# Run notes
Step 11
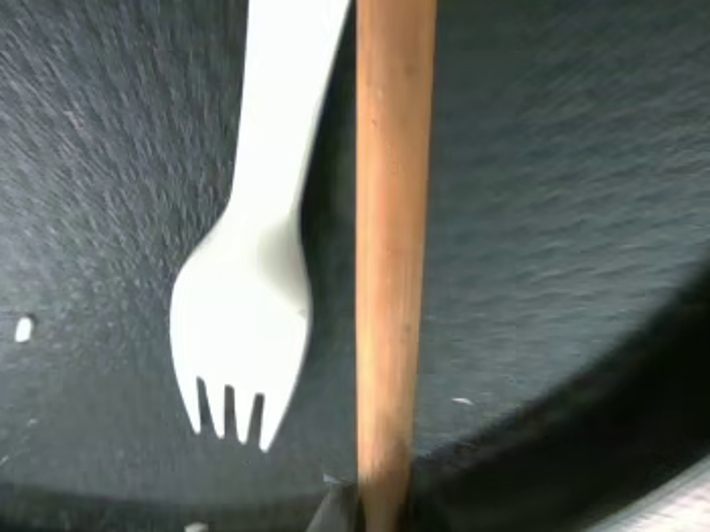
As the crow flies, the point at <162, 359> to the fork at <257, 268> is 1.4 inches.
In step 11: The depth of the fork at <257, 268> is 5.1 inches.
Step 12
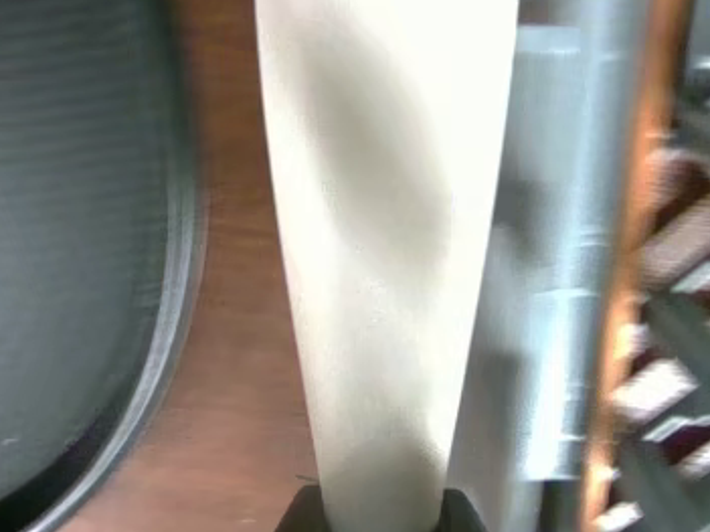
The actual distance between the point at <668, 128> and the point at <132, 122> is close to 6.1 inches.
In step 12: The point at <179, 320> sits 8.5 inches from the camera.
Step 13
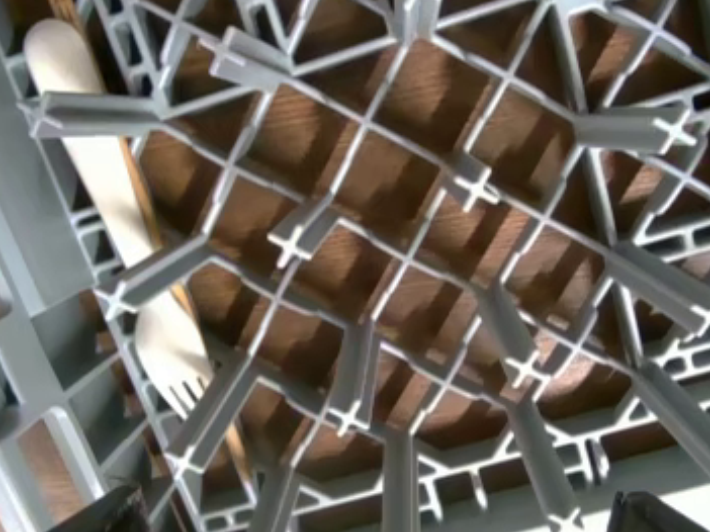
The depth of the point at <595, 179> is 9.7 inches.
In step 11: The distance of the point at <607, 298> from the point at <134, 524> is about 5.2 inches.
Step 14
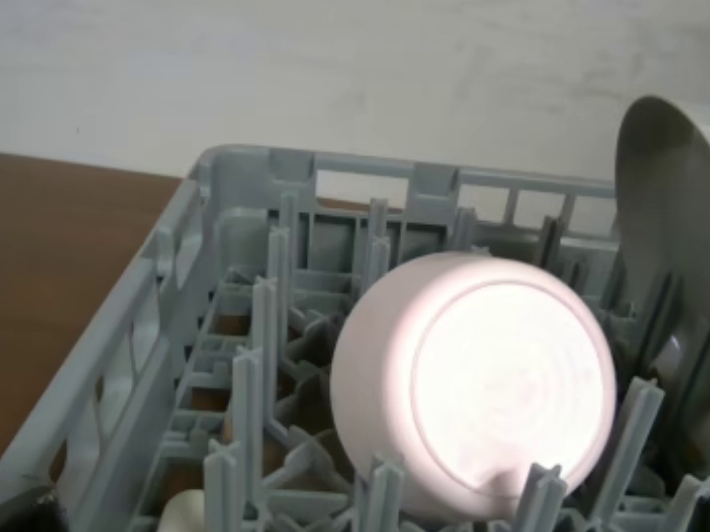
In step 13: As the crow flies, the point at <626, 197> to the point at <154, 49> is 7.6 inches.
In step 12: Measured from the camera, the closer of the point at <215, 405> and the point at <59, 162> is the point at <59, 162>.
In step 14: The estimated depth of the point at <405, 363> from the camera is 9.4 inches.
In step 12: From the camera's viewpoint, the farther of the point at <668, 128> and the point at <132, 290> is the point at <132, 290>.
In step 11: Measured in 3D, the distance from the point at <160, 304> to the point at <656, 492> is 4.3 inches.
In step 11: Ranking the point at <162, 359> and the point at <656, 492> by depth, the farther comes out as the point at <162, 359>.
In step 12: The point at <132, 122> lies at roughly 7.9 inches from the camera.
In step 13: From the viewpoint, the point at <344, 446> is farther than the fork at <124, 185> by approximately 2.0 inches.
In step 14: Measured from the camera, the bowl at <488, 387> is 9.6 inches away.
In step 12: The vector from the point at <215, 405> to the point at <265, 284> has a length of 2.0 inches.
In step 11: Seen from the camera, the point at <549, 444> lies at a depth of 5.5 inches.
